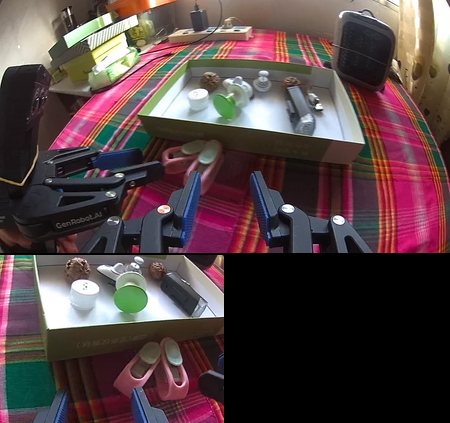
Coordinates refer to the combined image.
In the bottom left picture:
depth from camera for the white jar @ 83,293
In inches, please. Approx. 6.7 inches.
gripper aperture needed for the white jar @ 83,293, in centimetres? Approx. 2.6 centimetres.
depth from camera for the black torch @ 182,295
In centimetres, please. Approx. 21.2 centimetres.
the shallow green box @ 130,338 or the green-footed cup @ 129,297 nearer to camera The shallow green box.
